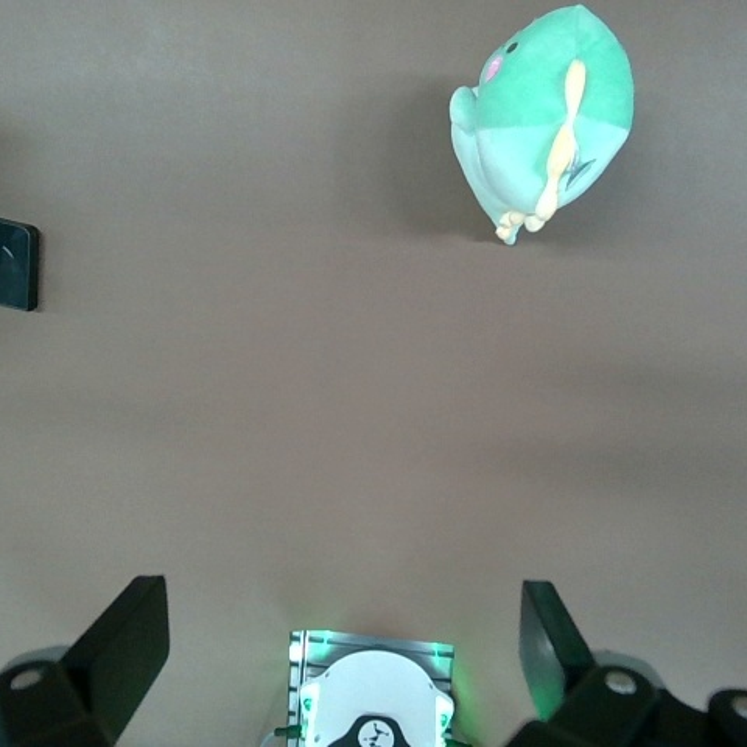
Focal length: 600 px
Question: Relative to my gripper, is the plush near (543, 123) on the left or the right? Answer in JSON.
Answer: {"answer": "right"}

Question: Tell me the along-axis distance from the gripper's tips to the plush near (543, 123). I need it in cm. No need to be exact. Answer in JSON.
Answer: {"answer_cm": 23}

